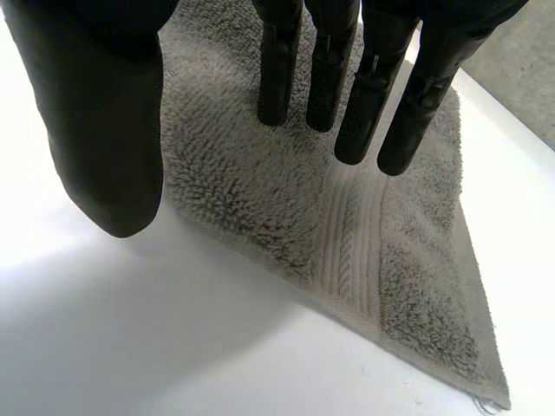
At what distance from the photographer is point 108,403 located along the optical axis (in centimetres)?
8.9

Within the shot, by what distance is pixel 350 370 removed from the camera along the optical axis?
12.2cm

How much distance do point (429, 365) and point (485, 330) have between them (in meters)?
0.055

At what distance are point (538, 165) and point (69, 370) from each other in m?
0.535

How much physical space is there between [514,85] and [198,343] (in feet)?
2.229

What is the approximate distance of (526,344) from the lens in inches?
7.29

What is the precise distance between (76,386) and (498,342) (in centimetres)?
18.9

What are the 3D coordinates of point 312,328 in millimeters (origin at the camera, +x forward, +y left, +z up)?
(125, -14, -46)

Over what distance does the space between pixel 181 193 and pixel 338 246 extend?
0.072 meters

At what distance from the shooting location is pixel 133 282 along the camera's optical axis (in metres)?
0.107

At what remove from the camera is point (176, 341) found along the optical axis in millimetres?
102

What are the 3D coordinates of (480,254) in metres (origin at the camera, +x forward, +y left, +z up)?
(0.223, -0.135, -0.032)

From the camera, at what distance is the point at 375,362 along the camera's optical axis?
13.0 cm

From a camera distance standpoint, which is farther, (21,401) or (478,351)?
(478,351)

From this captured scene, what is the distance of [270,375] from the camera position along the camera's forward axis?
0.354ft

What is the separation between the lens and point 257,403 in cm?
10.1

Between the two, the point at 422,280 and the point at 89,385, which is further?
the point at 422,280

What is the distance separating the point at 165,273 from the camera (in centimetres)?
11.3

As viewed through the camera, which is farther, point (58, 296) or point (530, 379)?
point (530, 379)

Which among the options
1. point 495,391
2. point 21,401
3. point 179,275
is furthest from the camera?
point 495,391

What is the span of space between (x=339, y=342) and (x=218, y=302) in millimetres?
49

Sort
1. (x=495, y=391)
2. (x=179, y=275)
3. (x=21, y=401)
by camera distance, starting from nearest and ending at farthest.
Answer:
1. (x=21, y=401)
2. (x=179, y=275)
3. (x=495, y=391)

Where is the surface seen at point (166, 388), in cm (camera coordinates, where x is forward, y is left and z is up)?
(9.4, 3.0, -5.1)
